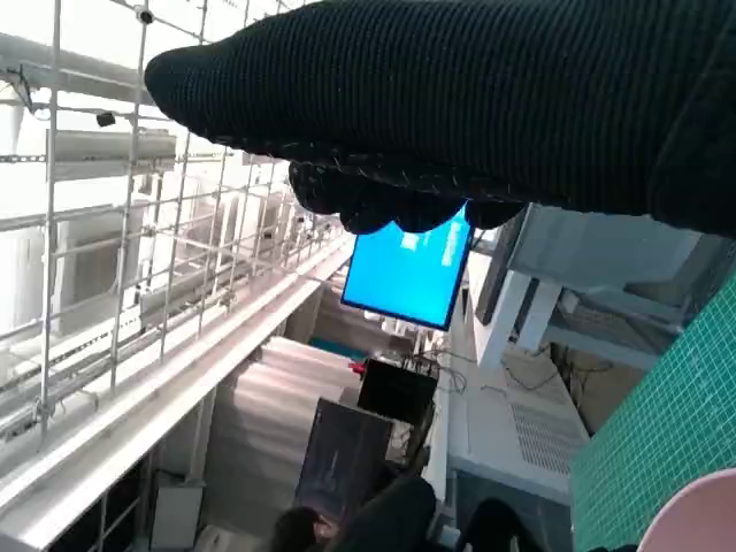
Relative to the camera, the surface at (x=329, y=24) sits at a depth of 6.6 cm.
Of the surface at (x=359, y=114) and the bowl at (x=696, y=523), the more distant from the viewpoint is the bowl at (x=696, y=523).
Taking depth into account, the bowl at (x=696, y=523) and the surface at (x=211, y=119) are 31.5 cm apart.
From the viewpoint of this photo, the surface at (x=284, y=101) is 7.0 cm away.
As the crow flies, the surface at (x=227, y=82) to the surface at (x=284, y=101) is 1.1 cm.
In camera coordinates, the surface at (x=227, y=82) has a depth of 7.3 cm.
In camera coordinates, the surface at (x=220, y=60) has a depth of 7.4 cm.
